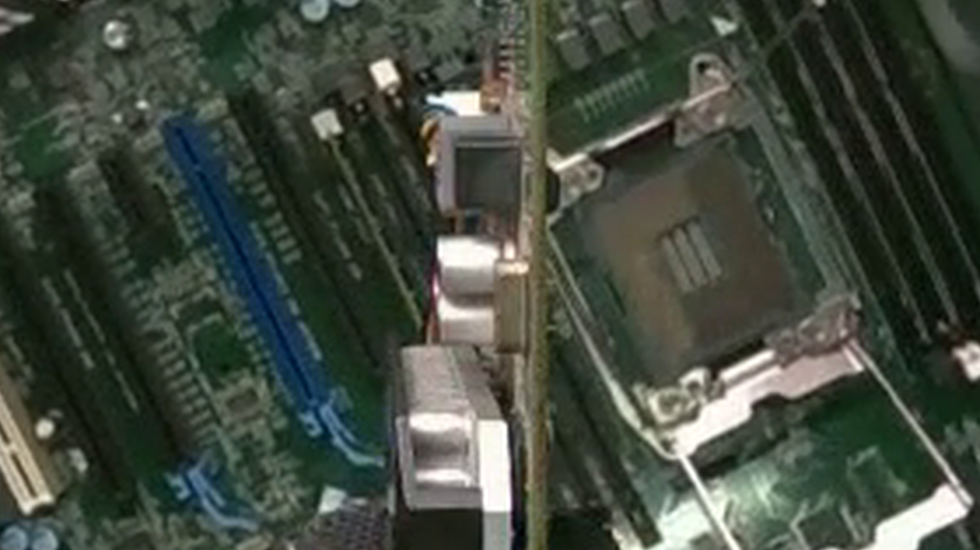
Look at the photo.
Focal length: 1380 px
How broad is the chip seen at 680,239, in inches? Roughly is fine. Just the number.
2
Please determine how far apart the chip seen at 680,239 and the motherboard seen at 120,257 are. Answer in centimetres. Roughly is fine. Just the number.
16
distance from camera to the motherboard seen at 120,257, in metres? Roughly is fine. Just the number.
0.40
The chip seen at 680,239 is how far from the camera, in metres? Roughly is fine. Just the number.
0.40
